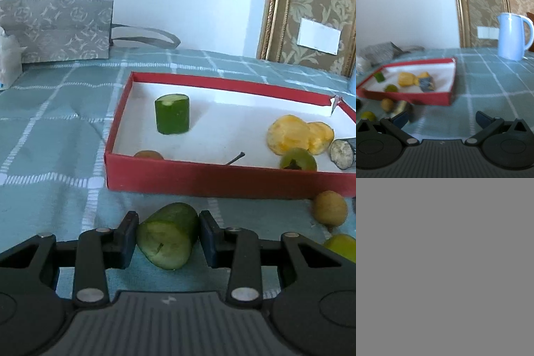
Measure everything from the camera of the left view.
### Give me the range from the camera to the yellow-green fruit @ 344,248. Measure in centimetres. Round it.
13 cm

### Is it the green fruit @ 298,160 or the grey patterned bag @ 47,29 that's closer to the camera?
the green fruit

### Would you say the upright cucumber stub @ 173,113 is wider than 2 cm? Yes or no?
yes

### Of the table @ 30,166 and the upright cucumber stub @ 173,113, which lies nearer to the camera?
the table

### Let me know the depth of the red tray @ 255,181. Measure in centimetres. Round it.
19 cm

### Kindly provide the distance between the small brown fruit @ 329,207 and the yellow-green fruit @ 344,248. Measure in centimetres. Round it.
5 cm

### Quick check: how far is the loose stem @ 237,157 from the grey patterned bag @ 47,29? Measure in centimetres. Round it.
41 cm

